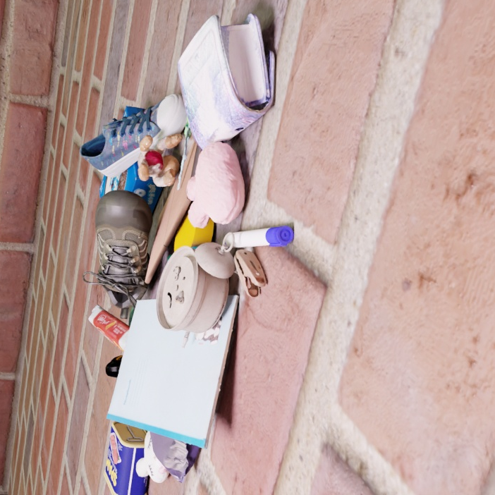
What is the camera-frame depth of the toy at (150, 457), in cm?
96.3
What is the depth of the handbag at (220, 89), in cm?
79.2
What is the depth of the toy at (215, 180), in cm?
80.2
